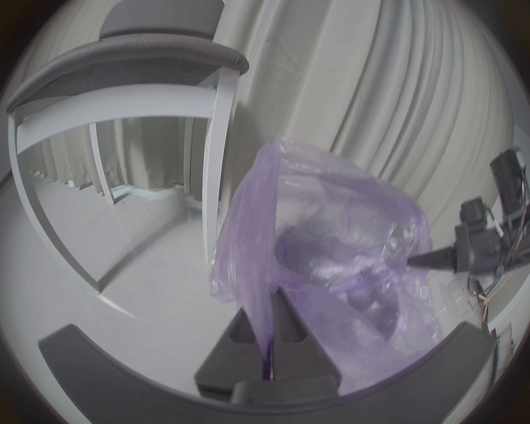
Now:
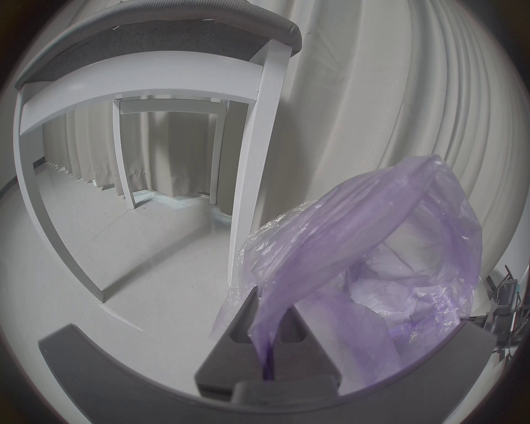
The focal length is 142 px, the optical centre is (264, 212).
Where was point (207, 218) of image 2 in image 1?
[183, 206]
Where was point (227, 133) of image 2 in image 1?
[196, 128]
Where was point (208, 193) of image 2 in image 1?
[182, 183]
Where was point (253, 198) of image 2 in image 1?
[216, 189]
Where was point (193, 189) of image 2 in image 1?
[167, 181]
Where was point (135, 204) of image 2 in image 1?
[114, 200]
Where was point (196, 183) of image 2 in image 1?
[170, 174]
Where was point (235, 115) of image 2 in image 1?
hidden
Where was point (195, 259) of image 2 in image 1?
[175, 244]
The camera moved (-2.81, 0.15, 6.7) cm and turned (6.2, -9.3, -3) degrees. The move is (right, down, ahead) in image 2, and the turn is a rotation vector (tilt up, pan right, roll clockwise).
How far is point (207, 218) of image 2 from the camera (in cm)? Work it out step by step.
Match in image 1: (183, 206)
Lens distortion: too large to triangulate
Depth by eye ≈ 47.5 cm
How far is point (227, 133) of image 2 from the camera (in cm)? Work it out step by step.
Match in image 1: (196, 128)
Lens distortion: too large to triangulate
Depth by eye ≈ 37.8 cm
